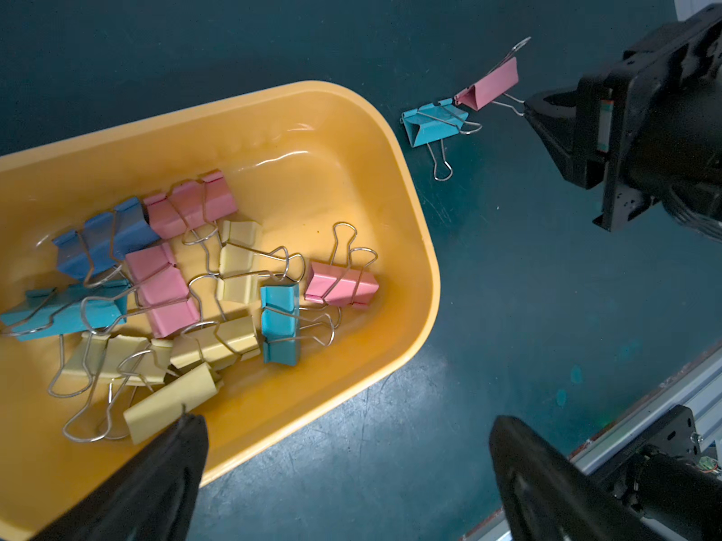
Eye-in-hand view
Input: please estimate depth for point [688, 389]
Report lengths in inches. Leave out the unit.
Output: 14.6
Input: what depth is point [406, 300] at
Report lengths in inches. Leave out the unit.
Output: 8.3
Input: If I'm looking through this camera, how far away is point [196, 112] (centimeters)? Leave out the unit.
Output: 13.9
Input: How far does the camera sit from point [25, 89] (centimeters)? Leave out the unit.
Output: 16.5
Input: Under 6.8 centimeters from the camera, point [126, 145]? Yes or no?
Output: no
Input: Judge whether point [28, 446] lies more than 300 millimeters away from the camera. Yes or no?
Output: no
